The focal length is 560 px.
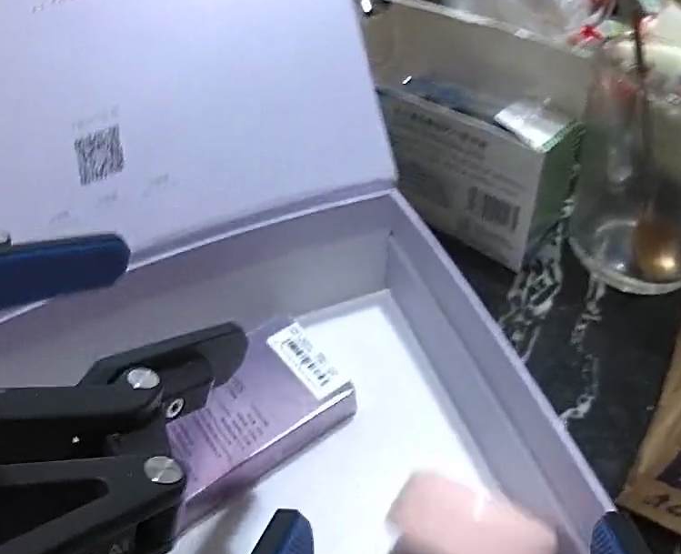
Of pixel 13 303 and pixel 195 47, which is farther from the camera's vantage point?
pixel 195 47

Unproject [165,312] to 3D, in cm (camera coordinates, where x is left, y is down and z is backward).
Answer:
(7.2, 1.2, -22.1)

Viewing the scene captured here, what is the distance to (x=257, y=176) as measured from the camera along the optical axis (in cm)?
21.1

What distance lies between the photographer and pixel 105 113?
0.658ft

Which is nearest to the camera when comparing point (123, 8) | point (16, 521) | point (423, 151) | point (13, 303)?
point (16, 521)

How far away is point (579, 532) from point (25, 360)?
8.56 inches

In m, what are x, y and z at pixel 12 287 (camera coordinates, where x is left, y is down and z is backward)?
(0.096, -0.001, -0.143)

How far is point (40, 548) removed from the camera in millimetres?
67

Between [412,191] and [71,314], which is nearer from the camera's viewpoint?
[71,314]

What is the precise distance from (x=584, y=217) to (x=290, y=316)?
0.152m

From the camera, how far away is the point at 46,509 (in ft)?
0.253

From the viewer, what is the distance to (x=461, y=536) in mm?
140

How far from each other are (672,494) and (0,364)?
0.261m

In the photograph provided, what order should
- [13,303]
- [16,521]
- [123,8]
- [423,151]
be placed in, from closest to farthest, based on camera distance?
[16,521] → [13,303] → [123,8] → [423,151]

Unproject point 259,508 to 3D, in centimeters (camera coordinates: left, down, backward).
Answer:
(3.1, 8.1, -18.6)

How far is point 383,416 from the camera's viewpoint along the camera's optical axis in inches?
8.22

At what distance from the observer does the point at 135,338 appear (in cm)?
22.3

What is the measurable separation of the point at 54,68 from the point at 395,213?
0.510ft

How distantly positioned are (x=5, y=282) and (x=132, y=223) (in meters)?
0.067

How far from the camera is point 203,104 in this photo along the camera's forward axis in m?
0.207

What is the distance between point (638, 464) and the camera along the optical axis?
0.163 metres

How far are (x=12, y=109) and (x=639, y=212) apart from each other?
0.288 meters
